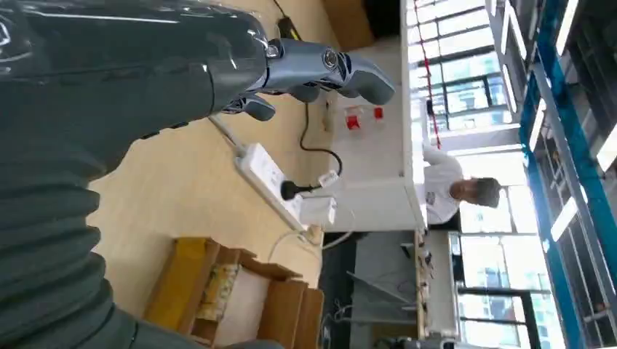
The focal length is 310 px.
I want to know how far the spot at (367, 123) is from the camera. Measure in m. 0.784 meters.
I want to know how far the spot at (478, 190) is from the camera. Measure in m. 1.803 meters.
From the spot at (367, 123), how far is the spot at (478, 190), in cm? 132.5 centimeters.
